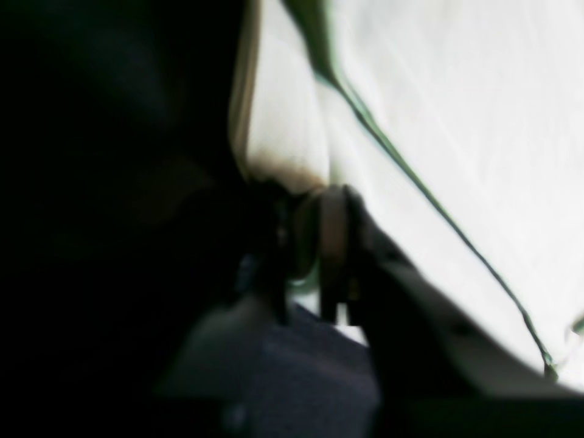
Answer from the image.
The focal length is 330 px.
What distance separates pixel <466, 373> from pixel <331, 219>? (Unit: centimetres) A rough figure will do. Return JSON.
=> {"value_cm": 5}
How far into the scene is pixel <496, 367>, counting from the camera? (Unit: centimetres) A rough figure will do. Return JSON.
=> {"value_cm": 5}
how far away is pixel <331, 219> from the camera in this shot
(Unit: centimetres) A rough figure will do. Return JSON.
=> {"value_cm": 10}
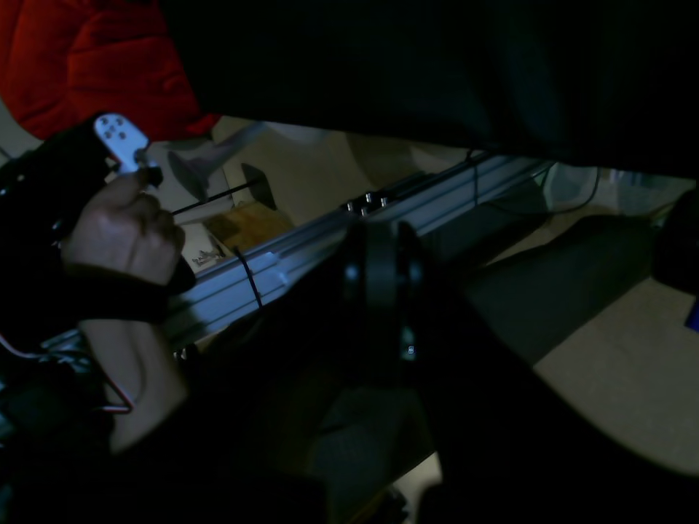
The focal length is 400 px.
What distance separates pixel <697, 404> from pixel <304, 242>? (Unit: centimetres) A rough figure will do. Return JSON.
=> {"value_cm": 107}
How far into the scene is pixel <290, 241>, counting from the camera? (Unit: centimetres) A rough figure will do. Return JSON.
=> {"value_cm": 44}
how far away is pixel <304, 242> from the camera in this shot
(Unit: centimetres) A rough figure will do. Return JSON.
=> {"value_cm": 44}
